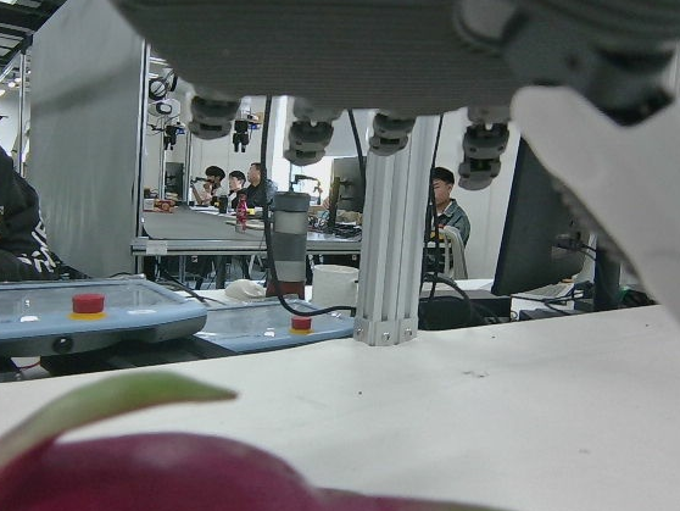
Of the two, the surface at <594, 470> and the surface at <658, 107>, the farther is the surface at <594, 470>.
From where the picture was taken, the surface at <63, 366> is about 52.5 cm away.
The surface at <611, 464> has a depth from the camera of 37.2 cm.
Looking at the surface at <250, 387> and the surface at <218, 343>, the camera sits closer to the surface at <250, 387>.
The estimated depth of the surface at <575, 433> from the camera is 41.8 cm.
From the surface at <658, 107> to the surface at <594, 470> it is 34.8 cm.
